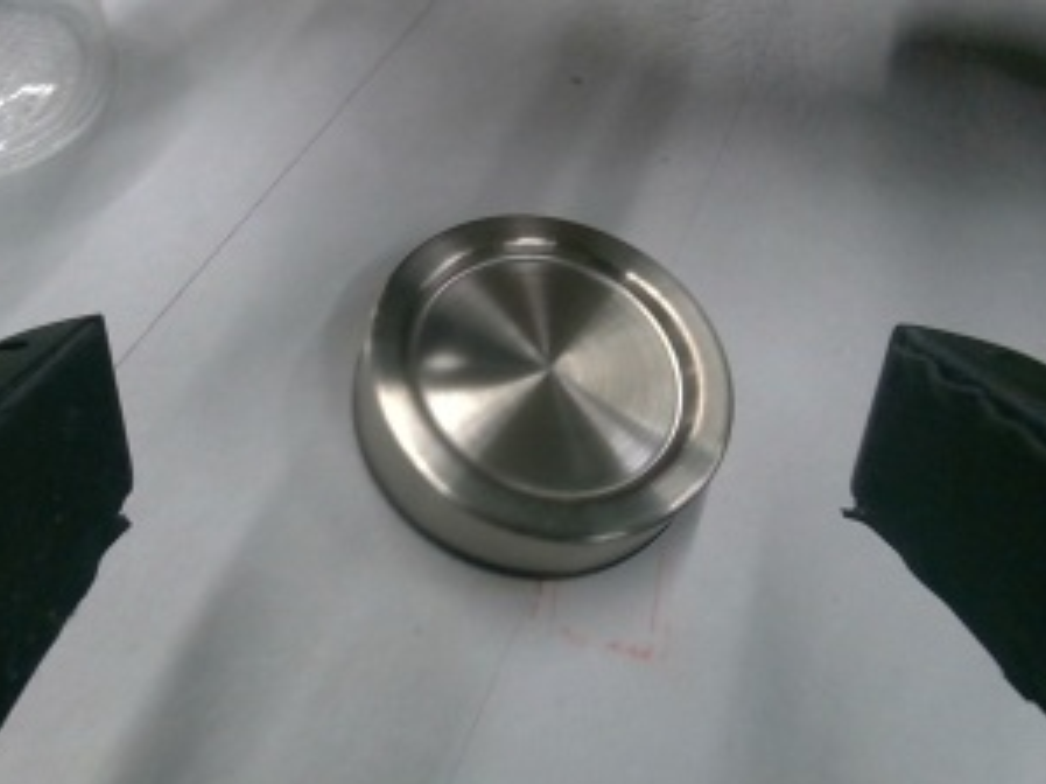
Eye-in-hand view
Q: Can you tell whether the round brushed metal lid is broader than 3 cm? Yes or no?
A: yes
Q: Say the depth of the round brushed metal lid. Tell me briefly.
A: The depth of the round brushed metal lid is 14.5 cm.
